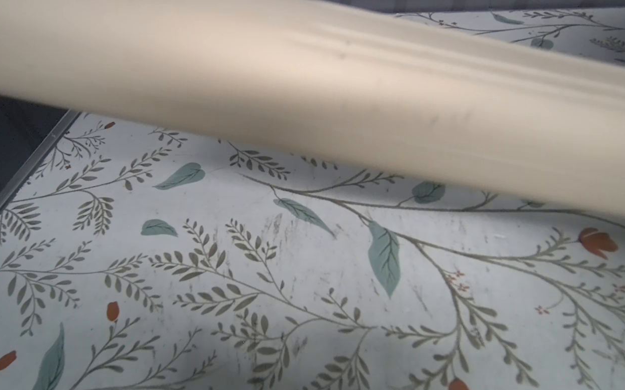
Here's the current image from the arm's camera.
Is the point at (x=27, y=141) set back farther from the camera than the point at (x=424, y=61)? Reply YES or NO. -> YES
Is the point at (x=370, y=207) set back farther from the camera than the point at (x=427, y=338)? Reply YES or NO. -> YES
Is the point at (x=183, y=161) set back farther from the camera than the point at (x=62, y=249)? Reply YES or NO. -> YES
